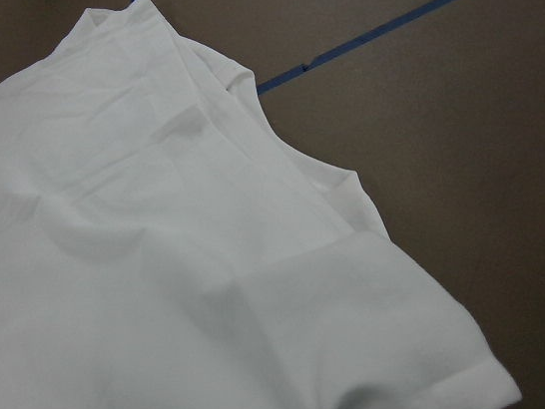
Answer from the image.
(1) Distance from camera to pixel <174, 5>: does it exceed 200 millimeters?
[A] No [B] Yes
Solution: [B]
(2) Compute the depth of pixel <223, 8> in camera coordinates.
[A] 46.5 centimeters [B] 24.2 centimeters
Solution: [A]
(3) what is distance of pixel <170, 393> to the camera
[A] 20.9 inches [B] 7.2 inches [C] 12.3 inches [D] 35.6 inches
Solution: [C]
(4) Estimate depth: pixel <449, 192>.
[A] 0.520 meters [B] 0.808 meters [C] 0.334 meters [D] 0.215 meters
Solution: [C]
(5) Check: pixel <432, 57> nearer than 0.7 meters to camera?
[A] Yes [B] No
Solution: [A]
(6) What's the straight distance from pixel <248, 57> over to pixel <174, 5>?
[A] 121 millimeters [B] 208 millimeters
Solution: [A]
